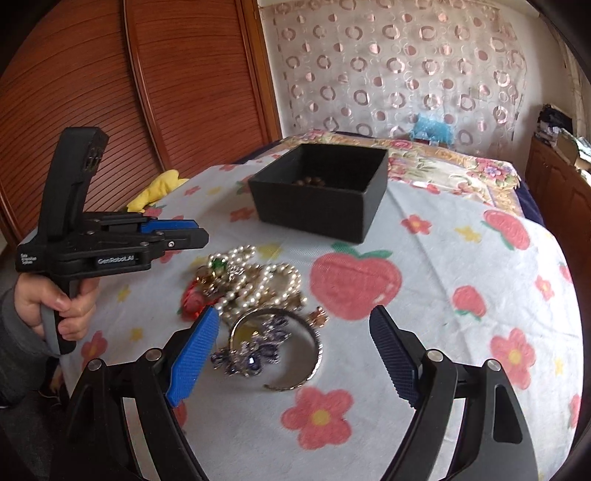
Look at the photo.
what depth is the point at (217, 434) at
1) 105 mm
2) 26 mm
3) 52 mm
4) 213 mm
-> 1
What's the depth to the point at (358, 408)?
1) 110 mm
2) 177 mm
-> 1
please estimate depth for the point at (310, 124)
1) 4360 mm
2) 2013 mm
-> 2
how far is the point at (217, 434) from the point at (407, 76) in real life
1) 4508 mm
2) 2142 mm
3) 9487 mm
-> 2
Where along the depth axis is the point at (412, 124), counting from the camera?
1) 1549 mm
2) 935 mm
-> 1
